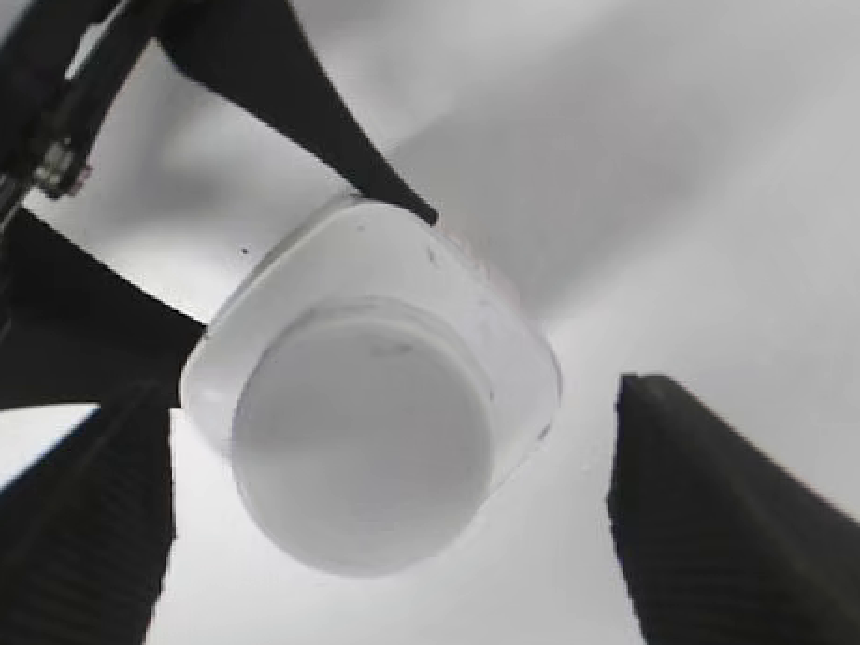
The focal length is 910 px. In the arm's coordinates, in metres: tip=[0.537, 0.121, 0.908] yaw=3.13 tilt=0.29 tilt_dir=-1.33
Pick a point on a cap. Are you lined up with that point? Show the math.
Cap: at (358, 436)
Spot straight below the gripper: (401, 410)
Error right in the picture ≈ -0.006 m
Error up in the picture ≈ -0.003 m
Picture right, in the arm's axes = (cos(yaw), sin(yaw)) = (cos(3.13), sin(3.13)) = (-1.000, 0.012)
Picture up, in the arm's axes = (-sin(yaw), cos(yaw)) = (-0.012, -1.000)
Move = error right × picture right + error up × picture up = -0.006 × (-1.000, 0.012) + (-0.003) × (-0.012, -1.000) = (0.006, 0.003) m
Goal = tip + move = (0.537, 0.121) + (0.006, 0.003) = (0.543, 0.124) m
Distance to move = √(0.006² + 0.003²) = 0.007 m
Lined up (within 0.02 m)? 0.007 < 0.02, so yes
